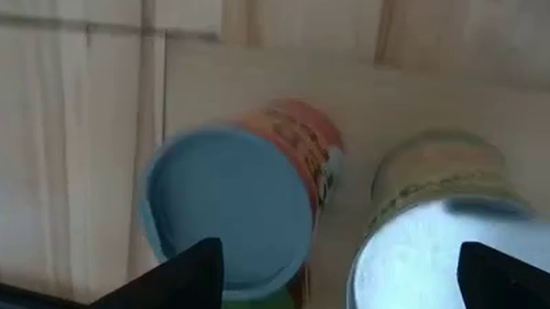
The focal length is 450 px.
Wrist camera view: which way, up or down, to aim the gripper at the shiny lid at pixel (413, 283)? down
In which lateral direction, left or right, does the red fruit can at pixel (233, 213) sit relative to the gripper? left
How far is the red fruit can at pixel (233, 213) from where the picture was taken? 6 in
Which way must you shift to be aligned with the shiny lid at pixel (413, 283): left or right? right
